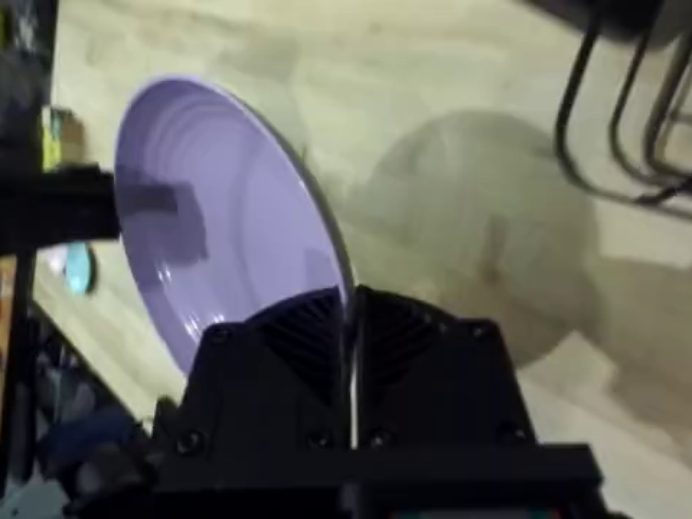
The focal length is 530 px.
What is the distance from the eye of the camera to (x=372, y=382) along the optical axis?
144 millimetres

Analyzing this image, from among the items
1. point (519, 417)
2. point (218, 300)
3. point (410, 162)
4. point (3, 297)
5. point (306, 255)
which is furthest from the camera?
point (3, 297)

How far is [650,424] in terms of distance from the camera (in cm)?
29.7

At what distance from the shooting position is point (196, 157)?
229 mm

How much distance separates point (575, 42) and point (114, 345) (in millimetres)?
658

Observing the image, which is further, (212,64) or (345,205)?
(212,64)

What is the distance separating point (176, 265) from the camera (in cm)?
26.0

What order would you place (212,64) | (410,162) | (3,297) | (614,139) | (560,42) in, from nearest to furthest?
(614,139) → (560,42) → (410,162) → (212,64) → (3,297)

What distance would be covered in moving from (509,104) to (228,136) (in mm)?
203

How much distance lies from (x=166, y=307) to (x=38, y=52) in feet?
6.49

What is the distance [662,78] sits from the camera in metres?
0.28

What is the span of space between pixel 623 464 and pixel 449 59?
28.1 centimetres

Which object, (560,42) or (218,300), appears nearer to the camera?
(218,300)

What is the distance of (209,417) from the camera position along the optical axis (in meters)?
0.13

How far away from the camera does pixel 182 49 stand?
58.2cm

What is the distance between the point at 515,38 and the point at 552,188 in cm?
10.0

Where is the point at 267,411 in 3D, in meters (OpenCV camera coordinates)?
(-0.020, 0.038, 0.132)

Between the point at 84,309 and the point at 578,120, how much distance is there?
721 millimetres

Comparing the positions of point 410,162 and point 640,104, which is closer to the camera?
point 640,104

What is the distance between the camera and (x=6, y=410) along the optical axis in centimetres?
140.3

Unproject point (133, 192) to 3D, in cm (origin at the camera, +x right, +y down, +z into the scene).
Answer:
(-9.8, -3.1, 24.3)

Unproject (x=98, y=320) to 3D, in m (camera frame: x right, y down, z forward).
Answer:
(-0.351, 0.087, 0.749)

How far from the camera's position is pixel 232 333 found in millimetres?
161
